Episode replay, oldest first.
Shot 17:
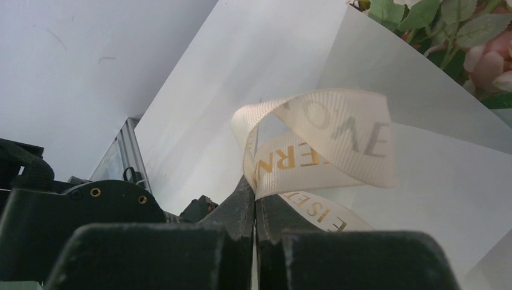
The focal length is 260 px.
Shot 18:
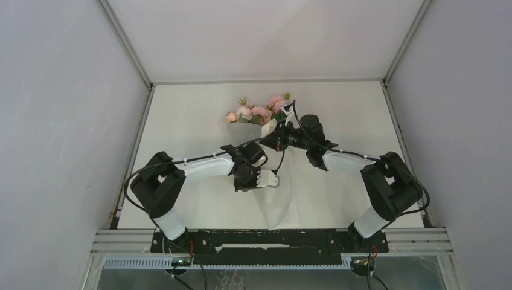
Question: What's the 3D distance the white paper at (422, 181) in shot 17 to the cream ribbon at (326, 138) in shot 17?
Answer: around 17.7 centimetres

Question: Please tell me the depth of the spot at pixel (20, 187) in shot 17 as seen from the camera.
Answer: around 14.8 centimetres

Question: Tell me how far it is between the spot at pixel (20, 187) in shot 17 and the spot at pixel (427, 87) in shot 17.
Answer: around 32.0 centimetres

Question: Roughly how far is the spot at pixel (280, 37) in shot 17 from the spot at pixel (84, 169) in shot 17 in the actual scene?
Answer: around 67.0 centimetres

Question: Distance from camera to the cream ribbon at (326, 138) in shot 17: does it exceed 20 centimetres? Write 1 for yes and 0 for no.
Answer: 0

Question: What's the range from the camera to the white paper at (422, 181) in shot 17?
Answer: around 22.5 centimetres

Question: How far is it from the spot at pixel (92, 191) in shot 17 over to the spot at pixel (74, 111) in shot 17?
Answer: around 64.0 centimetres

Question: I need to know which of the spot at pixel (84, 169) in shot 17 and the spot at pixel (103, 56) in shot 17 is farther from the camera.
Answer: the spot at pixel (84, 169) in shot 17

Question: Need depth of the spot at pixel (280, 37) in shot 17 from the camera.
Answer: around 40.5 centimetres

